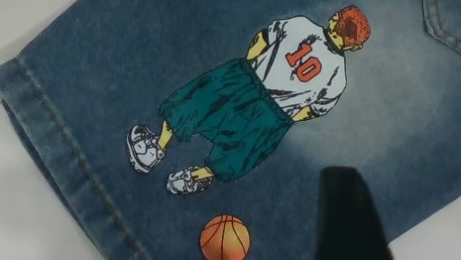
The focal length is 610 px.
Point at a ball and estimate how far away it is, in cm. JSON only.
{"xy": [226, 242], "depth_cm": 33.9}
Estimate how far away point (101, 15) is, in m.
0.34
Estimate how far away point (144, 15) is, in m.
0.35
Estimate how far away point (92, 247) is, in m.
0.33
